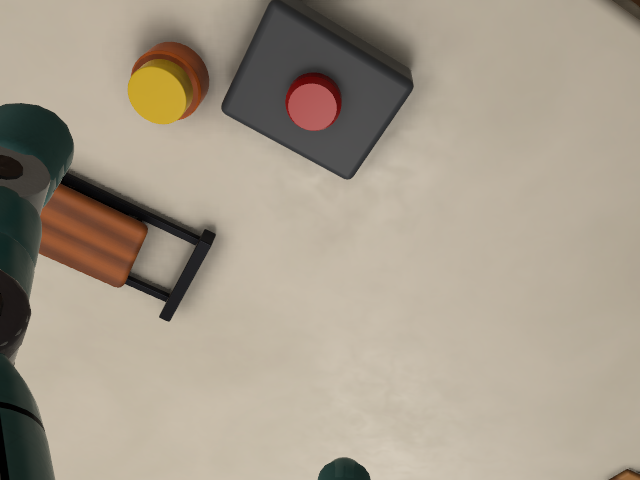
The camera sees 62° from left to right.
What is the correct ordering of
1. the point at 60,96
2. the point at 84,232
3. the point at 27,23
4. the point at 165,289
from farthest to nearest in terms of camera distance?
the point at 165,289 → the point at 84,232 → the point at 60,96 → the point at 27,23

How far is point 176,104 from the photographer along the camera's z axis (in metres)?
0.503

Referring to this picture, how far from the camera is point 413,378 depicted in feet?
2.550

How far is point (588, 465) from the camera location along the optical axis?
0.860 m

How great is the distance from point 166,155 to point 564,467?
30.90 inches

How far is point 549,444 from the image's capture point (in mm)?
838

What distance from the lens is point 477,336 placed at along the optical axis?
0.720 meters

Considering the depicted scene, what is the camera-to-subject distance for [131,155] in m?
0.605

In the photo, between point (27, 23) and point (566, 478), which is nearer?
point (27, 23)

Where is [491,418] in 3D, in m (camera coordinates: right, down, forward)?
(0.262, 0.273, 0.814)

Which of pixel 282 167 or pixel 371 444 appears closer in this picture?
pixel 282 167

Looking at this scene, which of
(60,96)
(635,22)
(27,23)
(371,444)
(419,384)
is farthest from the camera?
(371,444)

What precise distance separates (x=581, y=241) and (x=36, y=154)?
25.16 inches

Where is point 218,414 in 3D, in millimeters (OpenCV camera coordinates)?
(-164, 283, 863)

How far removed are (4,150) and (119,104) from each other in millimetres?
529

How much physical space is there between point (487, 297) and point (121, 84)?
19.63 inches

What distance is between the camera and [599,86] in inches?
20.46

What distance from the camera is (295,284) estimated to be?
69.4 centimetres

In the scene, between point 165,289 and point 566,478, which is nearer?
point 165,289

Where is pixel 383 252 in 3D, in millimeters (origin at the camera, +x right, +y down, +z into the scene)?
(78, 15, 653)

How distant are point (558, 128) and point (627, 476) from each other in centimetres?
63.0

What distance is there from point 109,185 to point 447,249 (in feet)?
1.346

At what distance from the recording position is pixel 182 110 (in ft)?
1.660
